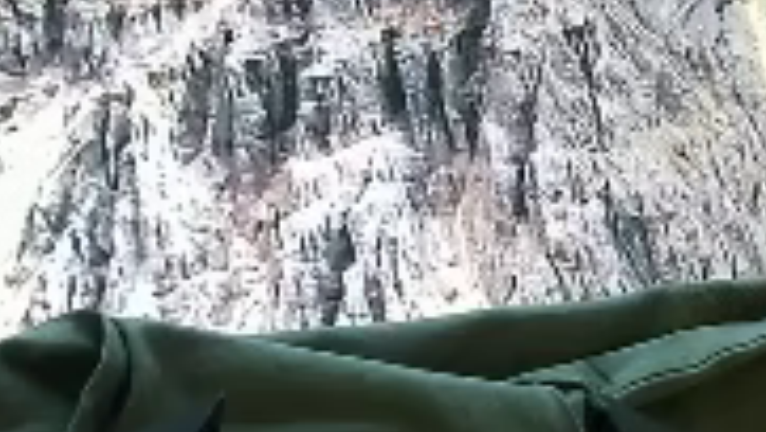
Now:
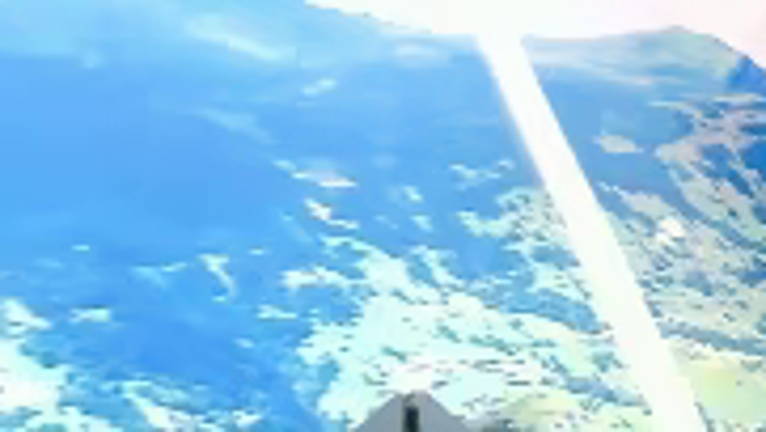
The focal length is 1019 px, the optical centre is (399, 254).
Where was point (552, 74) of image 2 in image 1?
out of view
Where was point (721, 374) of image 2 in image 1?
out of view
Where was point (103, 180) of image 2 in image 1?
out of view
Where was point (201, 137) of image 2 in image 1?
out of view
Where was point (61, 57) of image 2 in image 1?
out of view
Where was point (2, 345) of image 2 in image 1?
out of view
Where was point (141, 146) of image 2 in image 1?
out of view
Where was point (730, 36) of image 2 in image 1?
out of view
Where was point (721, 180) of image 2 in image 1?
out of view
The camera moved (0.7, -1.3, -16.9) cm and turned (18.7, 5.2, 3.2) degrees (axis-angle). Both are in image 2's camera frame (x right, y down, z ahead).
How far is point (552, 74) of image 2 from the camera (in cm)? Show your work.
Same point in image 1: out of view, so can't triangulate
Estimated depth: about 78.4 cm
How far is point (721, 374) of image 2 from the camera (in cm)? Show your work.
Same point in image 1: out of view, so can't triangulate
Estimated depth: about 67.0 cm
